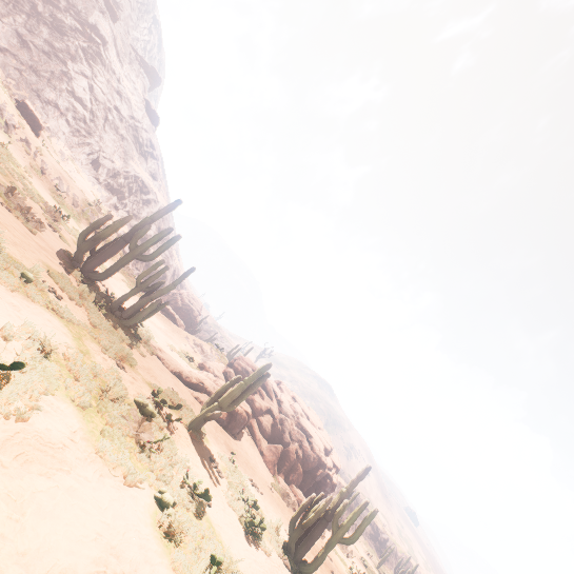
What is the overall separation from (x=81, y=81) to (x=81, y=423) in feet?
156

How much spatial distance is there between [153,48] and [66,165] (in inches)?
2144

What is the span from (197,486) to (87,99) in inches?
1852

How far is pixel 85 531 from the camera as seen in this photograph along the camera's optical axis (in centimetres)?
417

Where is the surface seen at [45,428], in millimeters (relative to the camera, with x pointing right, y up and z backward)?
(-3486, -2041, -5015)

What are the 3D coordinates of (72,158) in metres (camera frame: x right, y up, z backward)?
(-22.89, 13.73, -36.65)

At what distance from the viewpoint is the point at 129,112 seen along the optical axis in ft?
159

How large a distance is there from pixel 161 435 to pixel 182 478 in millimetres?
1148

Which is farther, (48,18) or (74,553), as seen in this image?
(48,18)

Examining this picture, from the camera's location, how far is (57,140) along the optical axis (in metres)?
35.0

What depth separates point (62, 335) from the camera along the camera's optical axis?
7.78 m

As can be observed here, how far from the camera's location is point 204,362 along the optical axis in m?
24.2

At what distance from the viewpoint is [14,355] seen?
5.75m

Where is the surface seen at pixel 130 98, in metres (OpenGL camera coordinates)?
(-22.79, 27.44, -49.60)

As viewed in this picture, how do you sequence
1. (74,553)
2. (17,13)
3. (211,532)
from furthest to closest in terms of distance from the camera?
(17,13) > (211,532) > (74,553)

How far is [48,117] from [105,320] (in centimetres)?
3390

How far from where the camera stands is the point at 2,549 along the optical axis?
3.16 metres

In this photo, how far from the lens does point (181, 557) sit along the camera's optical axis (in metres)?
5.44

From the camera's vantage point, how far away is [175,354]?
21.8 metres

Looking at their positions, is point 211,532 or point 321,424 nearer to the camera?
point 211,532

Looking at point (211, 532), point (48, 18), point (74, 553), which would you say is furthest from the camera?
point (48, 18)

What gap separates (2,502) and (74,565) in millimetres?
1007

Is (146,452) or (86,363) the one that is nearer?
(146,452)
